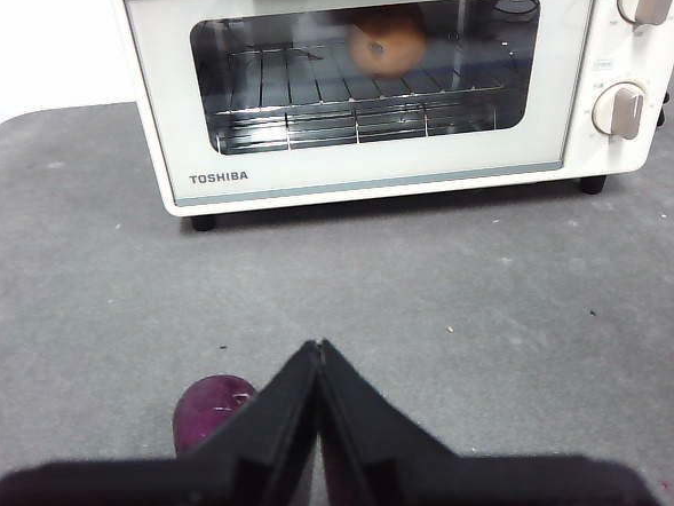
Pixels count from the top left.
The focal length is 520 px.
**Question:** Determine if the end effector, advanced 60 centimeters along its pointing direction, would still be short of the oven at (561, 73).
**Answer:** no

**Question:** Looking at the wrist camera feed, what's the up/down separation between the oven at (561, 73) and the gripper's pointing line, in cm?
**Answer:** I'd say 6.1 centimeters up.

**Question:** side-to-side offset of the oven at (561, 73) from fingertips
Give it in cm.
**Answer:** Roughly 16.4 centimeters right.

